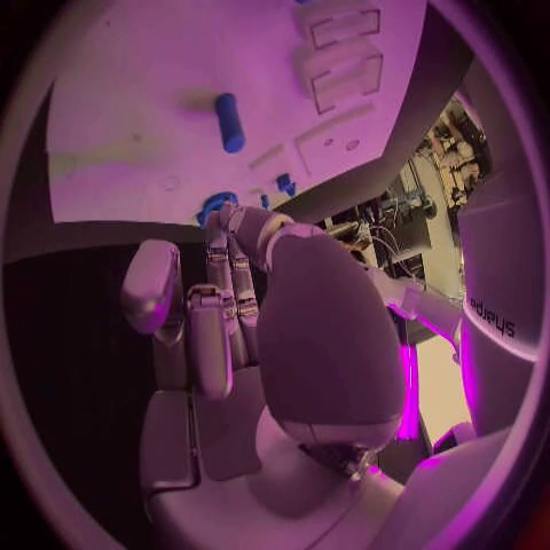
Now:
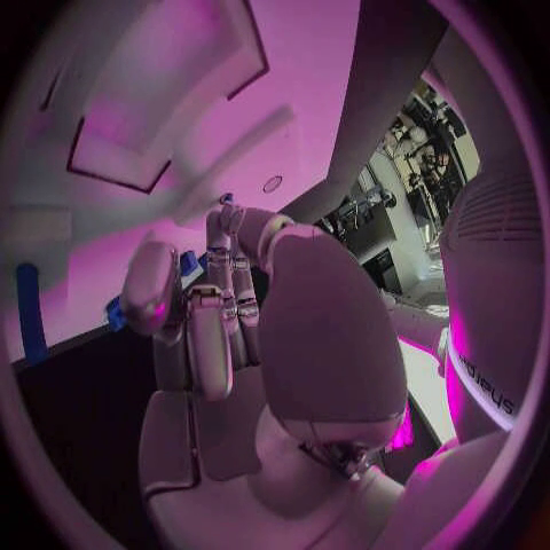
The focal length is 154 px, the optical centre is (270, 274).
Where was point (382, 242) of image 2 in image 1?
[417, 247]
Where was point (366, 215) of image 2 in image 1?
[404, 216]
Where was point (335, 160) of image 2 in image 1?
[388, 145]
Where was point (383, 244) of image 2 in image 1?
[418, 250]
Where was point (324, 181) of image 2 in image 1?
[378, 160]
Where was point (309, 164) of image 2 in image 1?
[373, 141]
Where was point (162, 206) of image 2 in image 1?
[300, 129]
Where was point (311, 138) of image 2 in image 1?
[378, 123]
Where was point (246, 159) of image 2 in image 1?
[346, 124]
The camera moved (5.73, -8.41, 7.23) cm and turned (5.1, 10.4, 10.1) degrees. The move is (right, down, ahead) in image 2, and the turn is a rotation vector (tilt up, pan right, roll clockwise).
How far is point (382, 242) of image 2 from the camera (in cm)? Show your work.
In image 1: (417, 247)
Lens distortion: too large to triangulate
Estimated depth ≈ 118.0 cm
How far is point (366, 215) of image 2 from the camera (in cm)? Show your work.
In image 1: (404, 216)
Lens distortion: too large to triangulate
Estimated depth ≈ 123.8 cm
